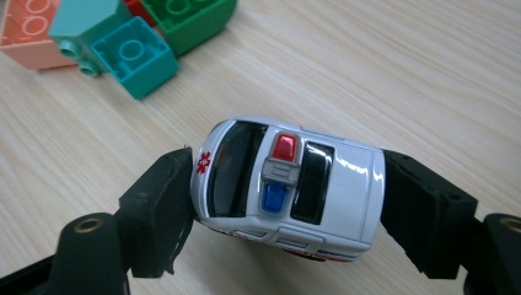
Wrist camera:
**Question:** What's the length of the vector from the white toy ambulance located at (x=289, y=187) to the green brick located at (x=189, y=19)? Answer in a sentence.
**Answer:** Measured in 3D, the distance from the white toy ambulance to the green brick located at (x=189, y=19) is 122 mm.

**Question:** What would you say the width of the teal brick located at (x=132, y=55) is? Answer in a sentence.
**Answer:** The real width of the teal brick located at (x=132, y=55) is roughly 32 mm.

**Question:** Between the white toy ambulance and the salmon brick located at (x=31, y=33), which is nearer the lens? Answer in a sentence.
**Answer:** Of the salmon brick located at (x=31, y=33) and the white toy ambulance, the camera is closer to the white toy ambulance.

